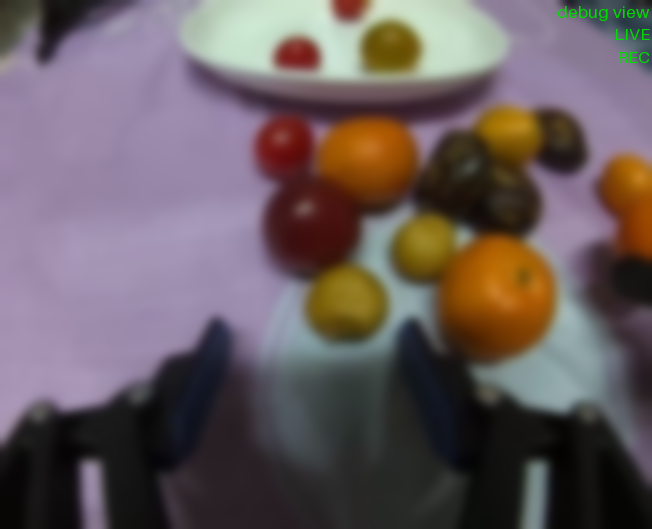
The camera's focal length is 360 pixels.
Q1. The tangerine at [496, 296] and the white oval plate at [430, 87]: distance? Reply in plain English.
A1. The distance is about 12.5 cm.

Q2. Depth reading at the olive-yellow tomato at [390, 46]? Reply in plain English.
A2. It's roughly 18.8 cm from the lens.

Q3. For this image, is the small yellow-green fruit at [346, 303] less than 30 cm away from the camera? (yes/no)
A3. yes

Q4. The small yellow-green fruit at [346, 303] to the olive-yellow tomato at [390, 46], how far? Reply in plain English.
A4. They're about 16.6 cm apart.

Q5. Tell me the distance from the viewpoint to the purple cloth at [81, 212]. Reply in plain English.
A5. Around 15.8 cm.

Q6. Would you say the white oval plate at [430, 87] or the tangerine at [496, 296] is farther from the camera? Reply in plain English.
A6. The white oval plate, I'd say.

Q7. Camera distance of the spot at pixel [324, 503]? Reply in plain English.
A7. Its depth is about 9.9 cm.

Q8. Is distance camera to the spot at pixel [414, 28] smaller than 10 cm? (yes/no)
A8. no

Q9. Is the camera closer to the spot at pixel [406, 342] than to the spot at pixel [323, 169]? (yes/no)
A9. yes

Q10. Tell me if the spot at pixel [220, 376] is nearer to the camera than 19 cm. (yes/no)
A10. yes

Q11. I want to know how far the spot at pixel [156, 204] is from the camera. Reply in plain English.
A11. Approximately 16.2 cm.

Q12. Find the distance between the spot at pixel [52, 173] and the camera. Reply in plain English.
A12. I'd say 17.3 cm.

